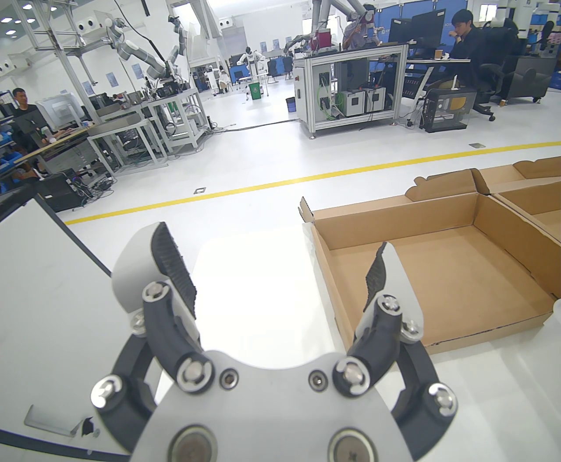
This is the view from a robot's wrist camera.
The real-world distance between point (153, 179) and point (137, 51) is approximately 1.59m.
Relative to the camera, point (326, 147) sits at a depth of 2.54m.
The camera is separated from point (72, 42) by 3.00m.
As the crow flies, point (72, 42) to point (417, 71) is 5.29m.
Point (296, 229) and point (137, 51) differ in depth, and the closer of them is point (296, 229).
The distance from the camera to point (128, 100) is 3.29m.
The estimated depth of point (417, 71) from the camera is 2.47m.
